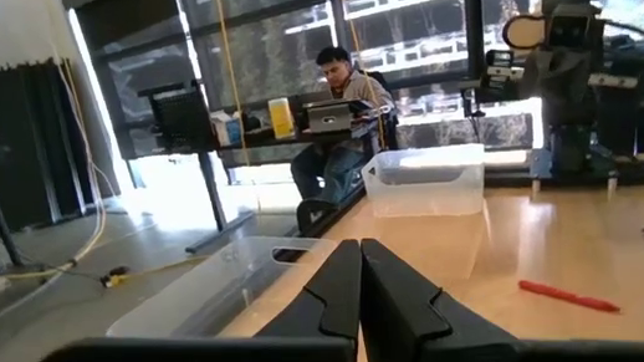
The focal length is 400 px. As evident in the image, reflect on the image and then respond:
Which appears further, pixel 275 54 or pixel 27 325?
pixel 275 54

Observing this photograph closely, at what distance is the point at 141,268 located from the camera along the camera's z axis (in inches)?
113.48

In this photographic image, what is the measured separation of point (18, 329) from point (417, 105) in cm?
304.5

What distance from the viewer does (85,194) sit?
4.123 m

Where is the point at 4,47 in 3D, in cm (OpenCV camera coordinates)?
(-288.2, -120.6, 365.7)

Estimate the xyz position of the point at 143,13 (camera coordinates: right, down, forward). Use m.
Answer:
(-1.618, -1.522, 3.668)

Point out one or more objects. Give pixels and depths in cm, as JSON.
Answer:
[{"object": "yellow box", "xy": [284, 116], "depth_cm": 241.5}]

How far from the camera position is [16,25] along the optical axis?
12.198 ft

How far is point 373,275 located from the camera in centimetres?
8.2

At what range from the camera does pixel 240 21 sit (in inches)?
135.60

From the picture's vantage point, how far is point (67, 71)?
4000 millimetres

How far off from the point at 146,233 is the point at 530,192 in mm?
3521

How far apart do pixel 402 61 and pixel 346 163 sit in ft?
3.298

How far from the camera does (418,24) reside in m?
3.035

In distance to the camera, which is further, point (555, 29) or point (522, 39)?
point (522, 39)

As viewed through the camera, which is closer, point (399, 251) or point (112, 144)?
point (399, 251)

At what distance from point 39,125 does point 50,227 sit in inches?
39.64

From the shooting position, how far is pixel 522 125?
8.908 feet
